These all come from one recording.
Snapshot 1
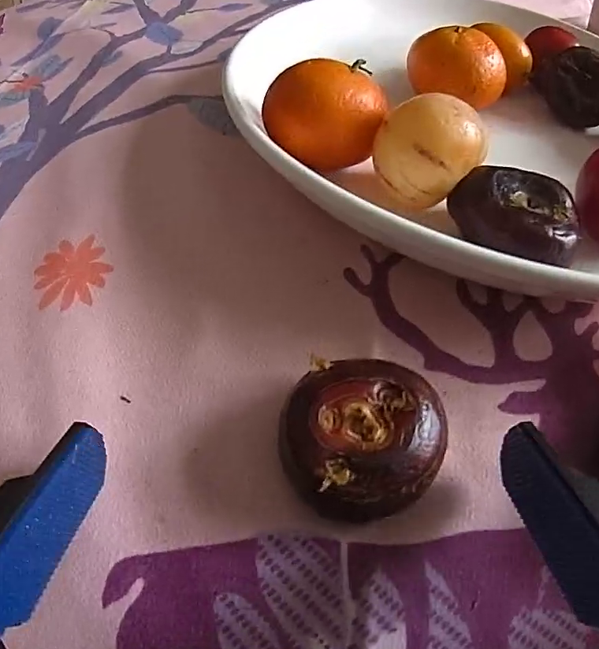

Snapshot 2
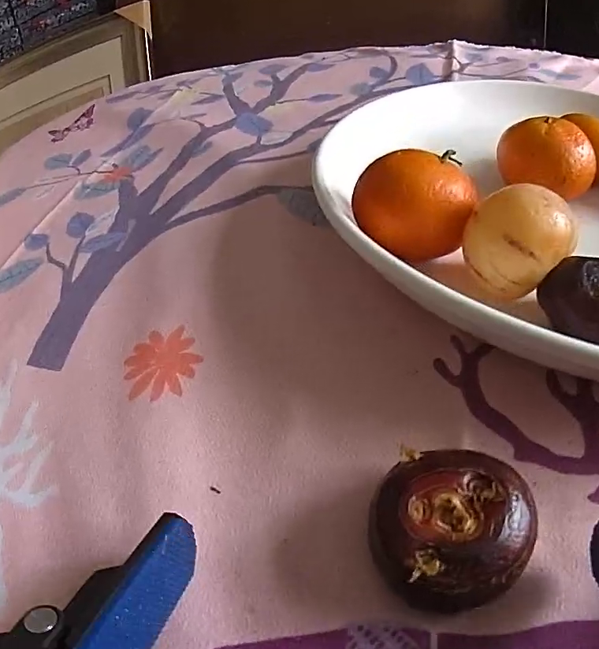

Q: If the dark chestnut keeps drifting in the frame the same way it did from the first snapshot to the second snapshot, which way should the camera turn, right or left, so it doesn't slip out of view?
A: Right.
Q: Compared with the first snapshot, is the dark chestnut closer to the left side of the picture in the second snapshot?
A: No.
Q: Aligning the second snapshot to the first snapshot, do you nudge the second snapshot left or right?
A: Left.
